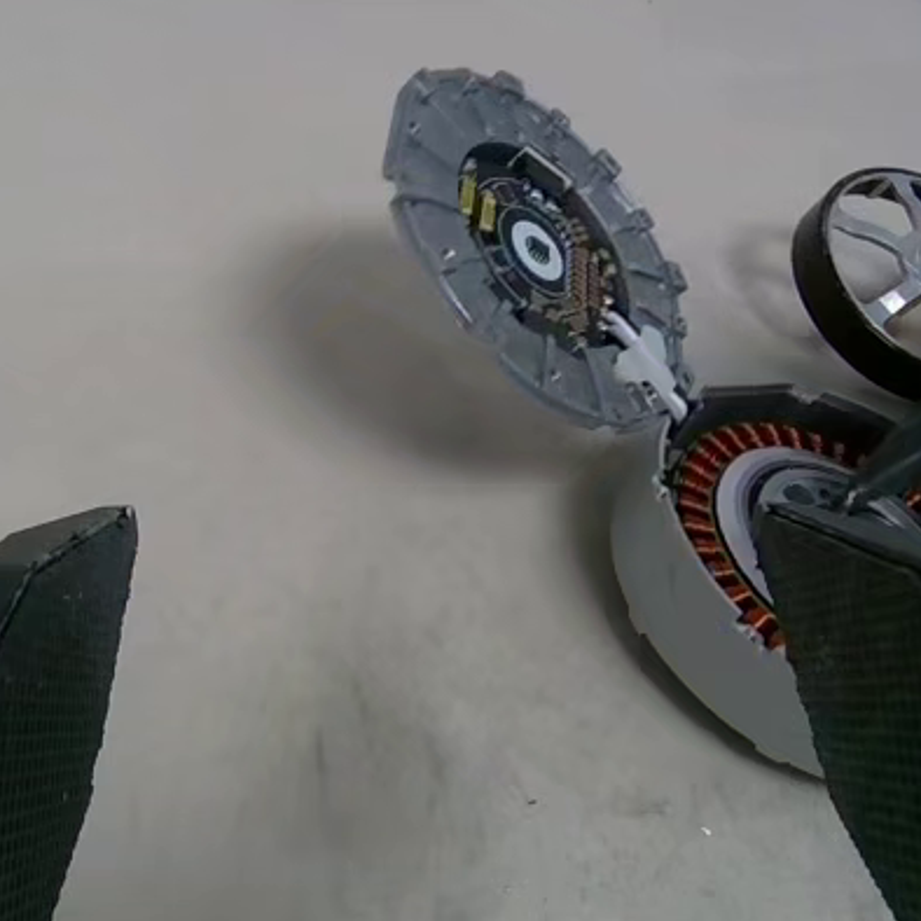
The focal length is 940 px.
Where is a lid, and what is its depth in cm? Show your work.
Location: (545, 260)
Opposite edges: (421, 71), (659, 415)
Size in the image = √((659 − 421)² + (415 − 71)²) = 418 px
Physical size ≈ 7.4 cm
Distance from the camera = focal length × physical size ÷ size in the image = 940 × 7.4 ÷ 418 = 16.6 cm
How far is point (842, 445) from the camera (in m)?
0.184
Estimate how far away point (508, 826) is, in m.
0.132
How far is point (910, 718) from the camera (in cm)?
7.6
